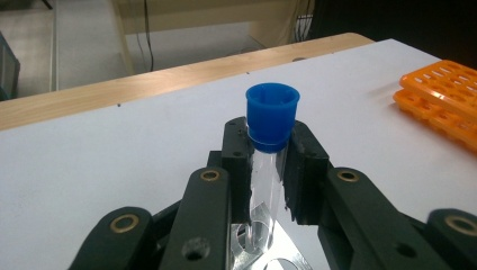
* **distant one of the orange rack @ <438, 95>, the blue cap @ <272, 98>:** orange rack
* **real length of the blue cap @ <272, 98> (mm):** 25
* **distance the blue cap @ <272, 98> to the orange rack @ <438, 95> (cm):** 32
